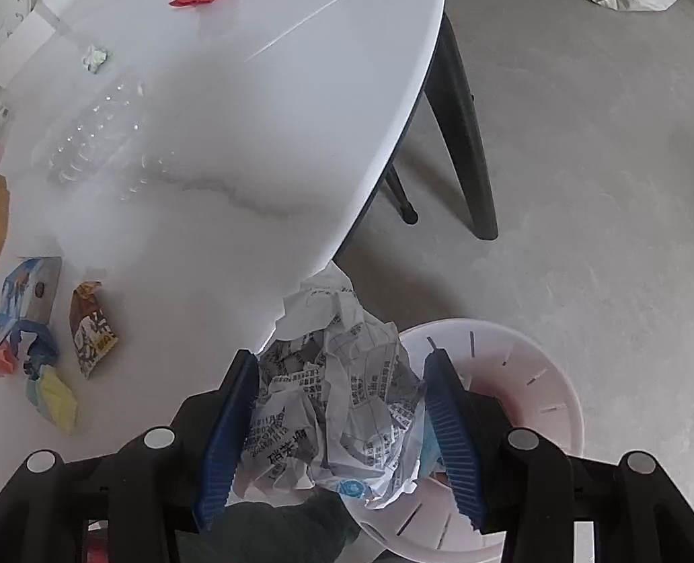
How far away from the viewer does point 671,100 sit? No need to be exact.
87 centimeters
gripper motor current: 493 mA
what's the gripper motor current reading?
493 mA
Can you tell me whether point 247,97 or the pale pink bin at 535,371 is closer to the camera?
point 247,97
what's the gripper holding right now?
it's holding a crumpled ball of newspaper.
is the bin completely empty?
no, there's already some stuff inside it.
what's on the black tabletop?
the tabletop is actually white, and it has some wrappers and a clear plastic item on it.
